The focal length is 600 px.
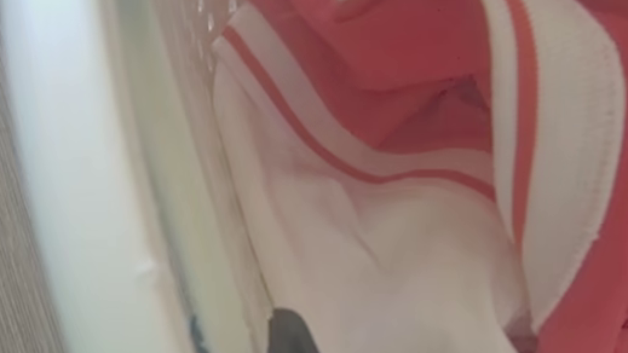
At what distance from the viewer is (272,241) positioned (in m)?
0.144

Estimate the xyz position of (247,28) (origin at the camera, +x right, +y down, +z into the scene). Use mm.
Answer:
(-17, -36, 151)

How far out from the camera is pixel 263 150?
0.150 metres

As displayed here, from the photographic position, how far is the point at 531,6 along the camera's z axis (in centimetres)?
10.9

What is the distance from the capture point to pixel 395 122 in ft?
0.483

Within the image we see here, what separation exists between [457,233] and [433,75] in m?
0.037

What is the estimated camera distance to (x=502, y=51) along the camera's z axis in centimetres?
11.1

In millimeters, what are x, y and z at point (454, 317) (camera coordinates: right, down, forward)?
(33, 33, 140)

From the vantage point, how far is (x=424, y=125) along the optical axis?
0.148 m

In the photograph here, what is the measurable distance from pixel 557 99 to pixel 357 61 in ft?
0.149

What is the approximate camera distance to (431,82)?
5.59 inches

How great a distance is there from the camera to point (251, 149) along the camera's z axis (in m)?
0.148

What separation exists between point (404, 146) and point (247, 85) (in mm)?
42

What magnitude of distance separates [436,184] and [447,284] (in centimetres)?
2.4

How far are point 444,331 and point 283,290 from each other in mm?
40

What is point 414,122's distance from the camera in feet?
0.489

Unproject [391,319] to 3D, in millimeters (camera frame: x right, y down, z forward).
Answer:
(19, 35, 144)
